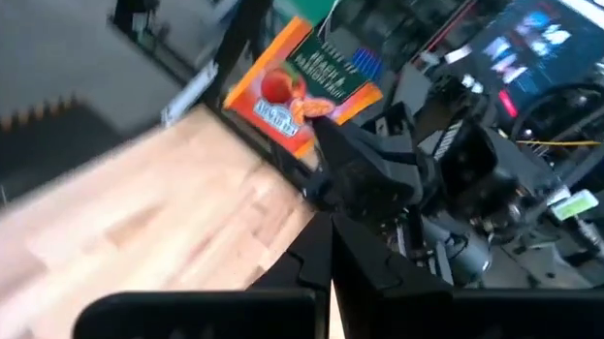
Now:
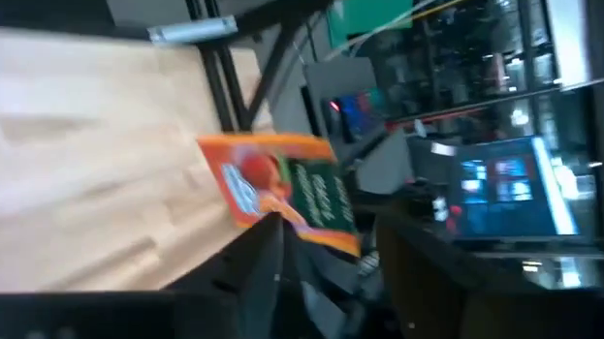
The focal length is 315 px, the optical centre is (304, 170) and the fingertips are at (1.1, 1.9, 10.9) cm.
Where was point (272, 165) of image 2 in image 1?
[280, 74]
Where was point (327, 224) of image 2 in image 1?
[346, 90]
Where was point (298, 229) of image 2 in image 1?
[332, 116]
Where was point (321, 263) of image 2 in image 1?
[372, 142]
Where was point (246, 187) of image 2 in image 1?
[277, 110]
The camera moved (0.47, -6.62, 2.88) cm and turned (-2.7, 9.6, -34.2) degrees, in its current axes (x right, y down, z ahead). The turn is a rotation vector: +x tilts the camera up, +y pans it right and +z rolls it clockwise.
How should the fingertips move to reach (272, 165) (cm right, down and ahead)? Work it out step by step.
In image 1: (280, 74)
Lens distortion: small
Corrected for the turn = (280, 74) rotated by (2.7, -9.6, 34.2) degrees = (293, 45)
Parallax in y = 45 - 165 = -120 px
Pixels from centre = 45 - 170 = -125 px
Depth = (focal length * move down - pixels from centre * move ahead) / parallax = (315 * (-6.62) - (-125) * 2.88) / (-120) = (-2085.3 - (-360)) / (-120) = -1725.3 / (-120) = 14.4 cm
Right of the camera = (x - centre x) * depth / focal length = (272 - 304) * 14.4 / 315 = -1.5 cm
Down from the camera = (y - centre y) * depth / focal length = (165 - 170) * 14.4 / 315 = -0.2 cm
From the fingertips = (right, down, depth) - fingertips = (-1.5, -0.2, 14.4) - (1.1, 1.9, 10.9) = (-2.6, -2.1, 3.5) cm
Is that point where the fingertips would close? no
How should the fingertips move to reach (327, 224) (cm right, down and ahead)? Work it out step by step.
In image 1: (346, 90)
Lens distortion: small
Corrected for the turn = (346, 90) rotated by (2.7, -9.6, 34.2) degrees = (338, 99)
Parallax in y = 99 - 224 = -125 px
Pixels from centre = 99 - 170 = -71 px
Depth = (focal length * move down - pixels from centre * move ahead) / parallax = (315 * (-6.62) - (-71) * 2.88) / (-125) = (-2085.3 - (-204.48)) / (-125) = -1880.82 / (-125) = 15.0 cm
Right of the camera = (x - centre x) * depth / focal length = (327 - 304) * 15.0 / 315 = 1.1 cm
Down from the camera = (y - centre y) * depth / focal length = (224 - 170) * 15.0 / 315 = 2.6 cm
From the fingertips = (right, down, depth) - fingertips = (1.1, 2.6, 15.0) - (1.1, 1.9, 10.9) = (0.0, 0.7, 4.1) cm
Is that point where the fingertips would close? no
